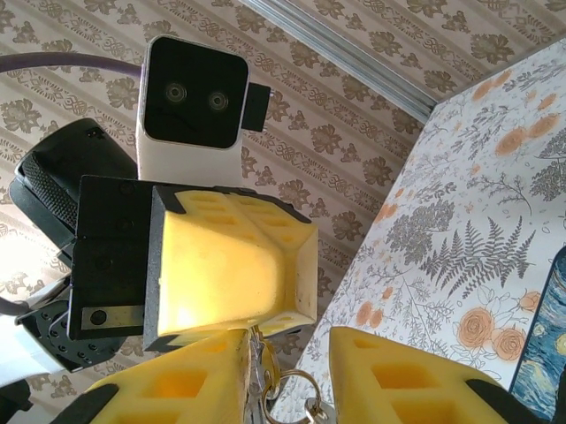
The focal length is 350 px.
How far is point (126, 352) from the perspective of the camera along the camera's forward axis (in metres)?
0.66

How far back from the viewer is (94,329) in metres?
0.14

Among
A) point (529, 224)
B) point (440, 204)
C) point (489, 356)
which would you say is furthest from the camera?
point (440, 204)

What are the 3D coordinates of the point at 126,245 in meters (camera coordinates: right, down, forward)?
(-0.065, 0.014, 0.140)

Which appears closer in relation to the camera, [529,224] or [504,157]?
[529,224]

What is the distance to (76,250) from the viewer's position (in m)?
0.13

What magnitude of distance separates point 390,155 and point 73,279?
74.2 centimetres

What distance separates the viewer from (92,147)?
22.3 centimetres

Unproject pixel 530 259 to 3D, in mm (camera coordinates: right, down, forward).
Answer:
(219, 43, 306)

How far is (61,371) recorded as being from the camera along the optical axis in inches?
9.73

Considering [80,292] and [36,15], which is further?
[36,15]

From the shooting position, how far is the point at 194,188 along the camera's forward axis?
5.67 inches

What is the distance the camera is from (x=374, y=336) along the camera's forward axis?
0.270 ft

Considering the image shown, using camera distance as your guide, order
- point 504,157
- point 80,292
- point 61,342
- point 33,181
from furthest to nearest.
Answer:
point 504,157 → point 61,342 → point 33,181 → point 80,292

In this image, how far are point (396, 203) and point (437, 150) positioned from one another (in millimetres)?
114

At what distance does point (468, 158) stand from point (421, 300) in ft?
0.72

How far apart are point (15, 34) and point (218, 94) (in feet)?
2.57

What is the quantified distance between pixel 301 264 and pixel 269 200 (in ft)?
0.18

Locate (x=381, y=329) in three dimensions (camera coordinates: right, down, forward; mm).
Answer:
(128, 158, 458)

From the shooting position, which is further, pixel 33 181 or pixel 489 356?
pixel 489 356

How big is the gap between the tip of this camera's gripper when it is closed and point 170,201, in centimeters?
5.6

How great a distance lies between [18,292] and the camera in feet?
2.13

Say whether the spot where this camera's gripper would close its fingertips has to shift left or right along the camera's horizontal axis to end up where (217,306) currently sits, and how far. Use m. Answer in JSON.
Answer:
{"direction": "left", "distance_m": 0.018}

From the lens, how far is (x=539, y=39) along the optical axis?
0.50m

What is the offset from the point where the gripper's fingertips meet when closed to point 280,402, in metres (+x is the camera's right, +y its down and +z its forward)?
(-0.010, 0.310, 0.528)

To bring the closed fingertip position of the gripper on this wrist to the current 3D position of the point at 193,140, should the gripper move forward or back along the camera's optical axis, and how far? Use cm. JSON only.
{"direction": "forward", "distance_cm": 5.8}

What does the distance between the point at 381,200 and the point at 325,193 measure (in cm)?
13.0
